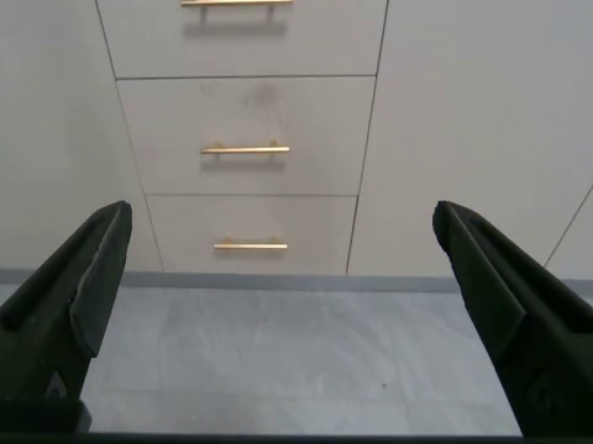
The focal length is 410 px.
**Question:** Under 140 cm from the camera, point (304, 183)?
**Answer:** Yep

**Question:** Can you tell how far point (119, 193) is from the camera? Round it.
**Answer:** 73 cm.

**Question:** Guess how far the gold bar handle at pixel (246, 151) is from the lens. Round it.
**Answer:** Maybe 67 cm.

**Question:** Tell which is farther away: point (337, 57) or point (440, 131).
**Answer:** Farther: point (440, 131)

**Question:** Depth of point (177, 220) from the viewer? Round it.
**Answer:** Point (177, 220) sits about 78 cm away.

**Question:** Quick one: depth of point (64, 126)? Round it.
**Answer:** 64 cm or so.

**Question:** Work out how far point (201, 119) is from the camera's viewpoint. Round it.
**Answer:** Depth: 64 cm.

